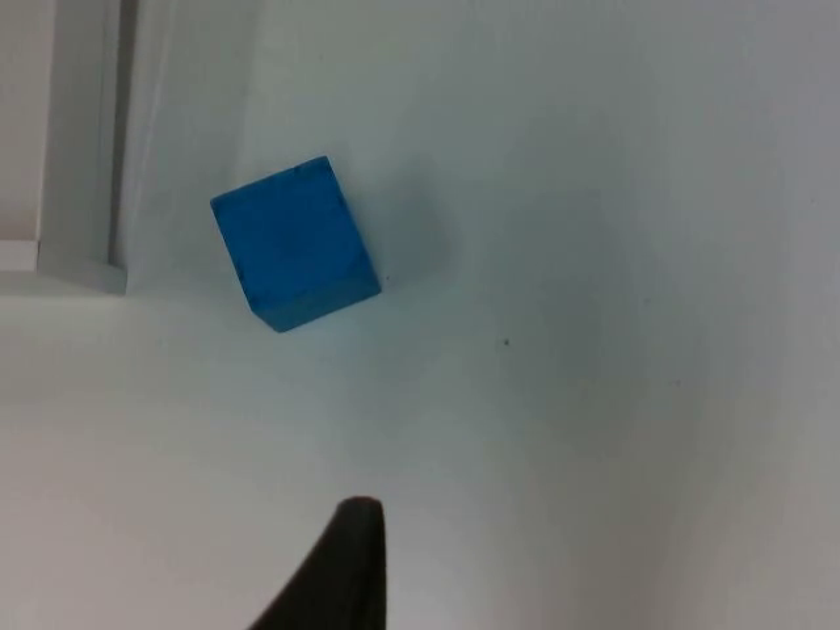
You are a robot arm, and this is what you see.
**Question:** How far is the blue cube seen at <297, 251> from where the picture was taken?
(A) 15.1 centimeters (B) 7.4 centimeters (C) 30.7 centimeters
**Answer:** (C)

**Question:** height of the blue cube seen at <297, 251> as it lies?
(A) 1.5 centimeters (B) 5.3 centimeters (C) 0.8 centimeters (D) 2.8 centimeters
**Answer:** (B)

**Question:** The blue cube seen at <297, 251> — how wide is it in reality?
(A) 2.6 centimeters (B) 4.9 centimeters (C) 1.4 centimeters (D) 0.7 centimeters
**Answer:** (B)

